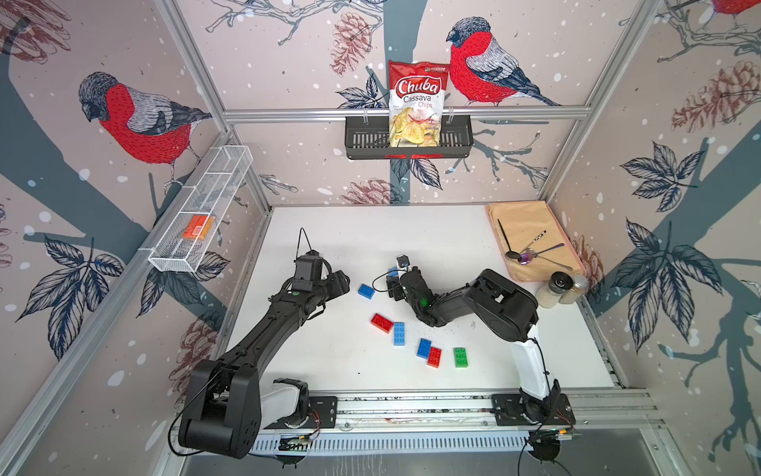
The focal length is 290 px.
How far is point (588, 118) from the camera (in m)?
0.943
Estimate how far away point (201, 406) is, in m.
0.409
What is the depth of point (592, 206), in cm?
94.9
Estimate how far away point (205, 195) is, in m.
0.830
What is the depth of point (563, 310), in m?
0.934
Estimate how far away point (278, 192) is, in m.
1.235
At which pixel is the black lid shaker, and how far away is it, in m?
(562, 277), 0.869 m
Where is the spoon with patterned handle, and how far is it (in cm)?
(539, 237), 110.5 cm
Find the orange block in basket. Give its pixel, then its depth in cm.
(197, 228), 72.2 cm
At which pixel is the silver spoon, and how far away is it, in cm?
(532, 251), 105.3 cm
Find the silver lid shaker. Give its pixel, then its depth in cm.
(580, 282), 86.9 cm
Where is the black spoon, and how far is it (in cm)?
(511, 254), 106.3 cm
